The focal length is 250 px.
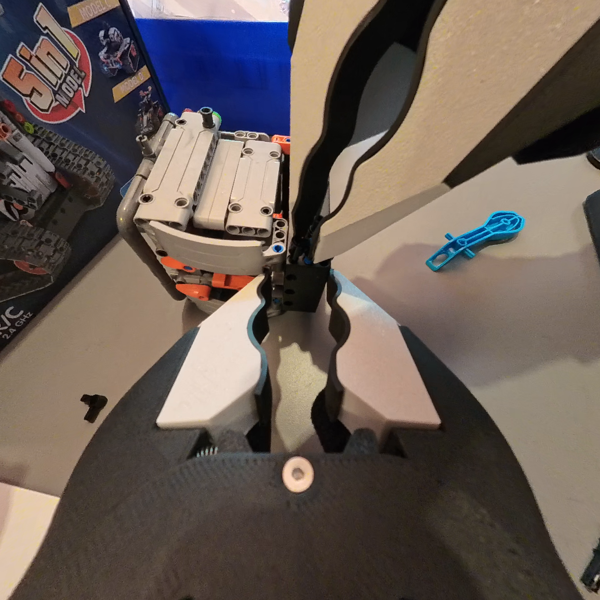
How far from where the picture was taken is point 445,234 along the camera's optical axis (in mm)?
225

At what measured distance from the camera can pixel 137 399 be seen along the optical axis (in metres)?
0.067

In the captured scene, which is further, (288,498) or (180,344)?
(180,344)

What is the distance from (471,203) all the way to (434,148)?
0.228 metres

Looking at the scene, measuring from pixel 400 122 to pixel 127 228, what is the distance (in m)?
0.121

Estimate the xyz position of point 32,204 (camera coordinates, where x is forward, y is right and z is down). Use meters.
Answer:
(0.176, -0.187, -0.067)

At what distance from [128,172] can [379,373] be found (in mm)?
279

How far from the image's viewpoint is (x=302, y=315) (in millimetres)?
193

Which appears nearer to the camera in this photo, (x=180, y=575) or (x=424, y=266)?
(x=180, y=575)

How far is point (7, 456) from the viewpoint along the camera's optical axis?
155 millimetres

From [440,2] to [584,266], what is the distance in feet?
0.824

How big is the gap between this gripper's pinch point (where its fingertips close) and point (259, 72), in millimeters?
243

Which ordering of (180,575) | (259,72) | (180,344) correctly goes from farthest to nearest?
(259,72) > (180,344) > (180,575)

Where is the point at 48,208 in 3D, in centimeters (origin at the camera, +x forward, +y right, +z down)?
(18.6, -18.6, -6.7)

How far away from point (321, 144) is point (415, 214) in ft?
0.619

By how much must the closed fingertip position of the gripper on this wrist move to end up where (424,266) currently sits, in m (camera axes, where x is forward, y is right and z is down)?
(0.058, 0.103, -0.012)

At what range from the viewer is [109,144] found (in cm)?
20.9

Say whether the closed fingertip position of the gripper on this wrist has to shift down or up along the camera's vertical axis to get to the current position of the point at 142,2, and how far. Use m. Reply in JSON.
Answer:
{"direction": "up", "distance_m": 0.268}

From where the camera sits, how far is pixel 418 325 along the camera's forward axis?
7.26 inches

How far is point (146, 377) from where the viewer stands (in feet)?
0.241

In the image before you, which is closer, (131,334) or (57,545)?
(57,545)

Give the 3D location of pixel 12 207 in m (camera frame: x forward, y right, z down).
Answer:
(0.168, -0.191, -0.061)

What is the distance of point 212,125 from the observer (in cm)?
14.8

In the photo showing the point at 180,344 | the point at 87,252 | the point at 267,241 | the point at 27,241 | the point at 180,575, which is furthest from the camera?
the point at 87,252

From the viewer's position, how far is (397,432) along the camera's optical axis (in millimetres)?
60

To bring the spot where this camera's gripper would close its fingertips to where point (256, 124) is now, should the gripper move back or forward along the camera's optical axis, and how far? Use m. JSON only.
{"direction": "forward", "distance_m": 0.154}

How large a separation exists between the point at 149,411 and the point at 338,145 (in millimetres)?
101
